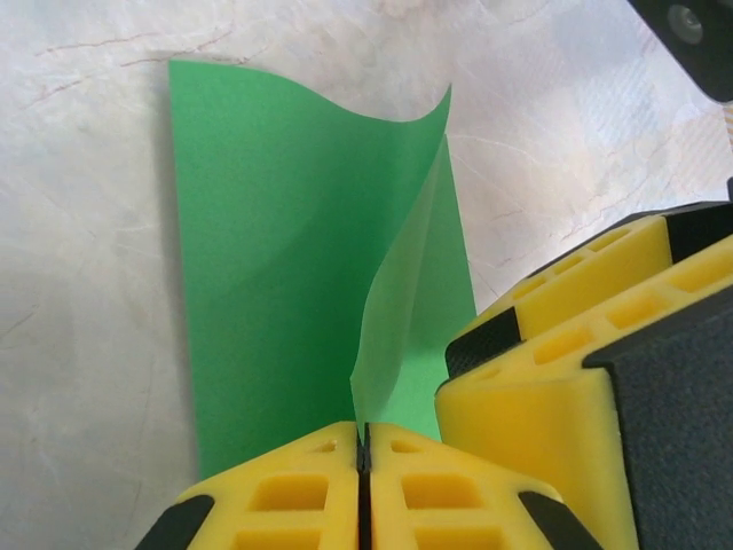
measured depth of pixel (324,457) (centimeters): 7.4
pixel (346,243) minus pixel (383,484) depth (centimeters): 5.9
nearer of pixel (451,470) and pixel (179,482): pixel (451,470)
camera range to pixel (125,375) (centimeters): 8.7
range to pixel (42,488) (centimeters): 7.7
